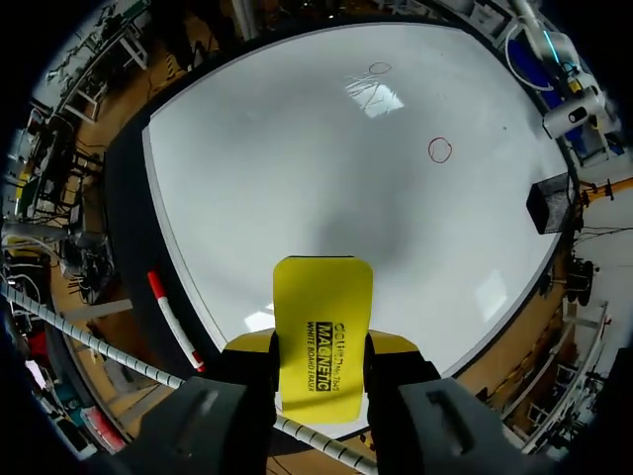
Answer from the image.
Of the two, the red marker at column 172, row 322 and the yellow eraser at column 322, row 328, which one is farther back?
The red marker

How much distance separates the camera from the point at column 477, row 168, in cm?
21.7 centimeters

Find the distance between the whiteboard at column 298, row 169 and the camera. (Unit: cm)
21.5 centimeters

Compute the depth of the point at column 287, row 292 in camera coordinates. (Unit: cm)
9.3 centimeters

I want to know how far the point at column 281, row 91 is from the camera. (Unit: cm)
22.3 centimeters

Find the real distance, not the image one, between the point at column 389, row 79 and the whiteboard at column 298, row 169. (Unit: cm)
20.3 centimeters

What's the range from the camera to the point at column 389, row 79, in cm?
22.5 centimeters

